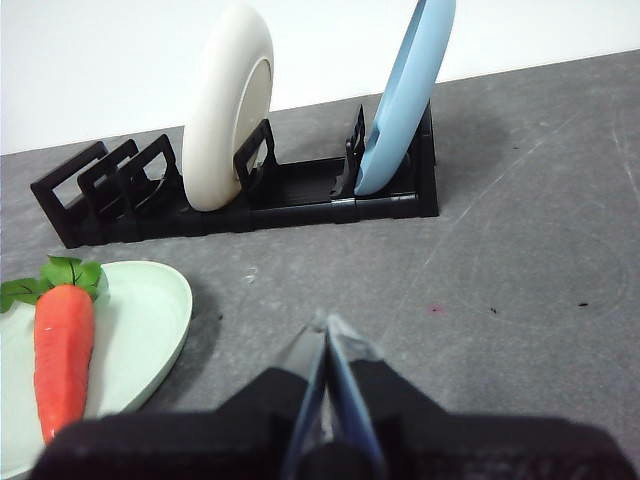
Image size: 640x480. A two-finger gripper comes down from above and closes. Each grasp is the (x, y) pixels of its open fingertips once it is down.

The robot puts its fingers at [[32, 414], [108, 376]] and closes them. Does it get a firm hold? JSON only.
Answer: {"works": true}

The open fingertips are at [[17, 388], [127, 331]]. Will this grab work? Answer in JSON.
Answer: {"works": true}

